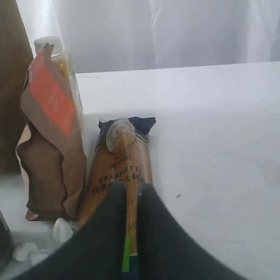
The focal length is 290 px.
<question>Does aligning the hand with the pasta packet seen at [118, 169] involve moving right?
[A] No [B] Yes</question>
<answer>A</answer>
<question>What's the along-axis gap between the gripper tips and the pasta packet seen at [118, 169]?
[A] 0.422 m [B] 0.214 m</question>
<answer>B</answer>
